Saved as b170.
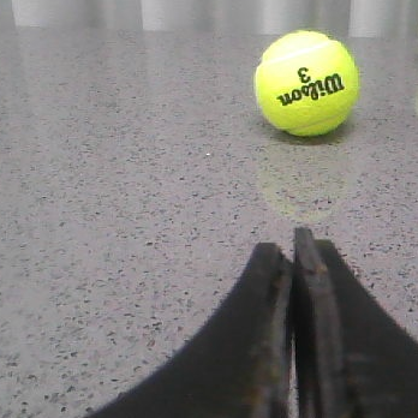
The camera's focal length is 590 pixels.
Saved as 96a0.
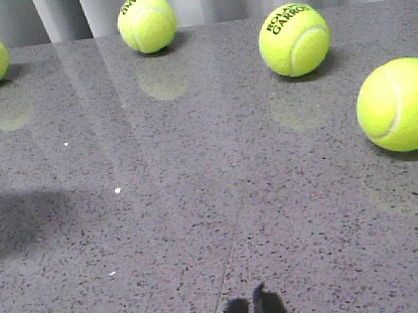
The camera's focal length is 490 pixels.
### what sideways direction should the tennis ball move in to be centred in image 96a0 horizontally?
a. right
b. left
b. left

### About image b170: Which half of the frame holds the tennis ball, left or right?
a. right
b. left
a. right

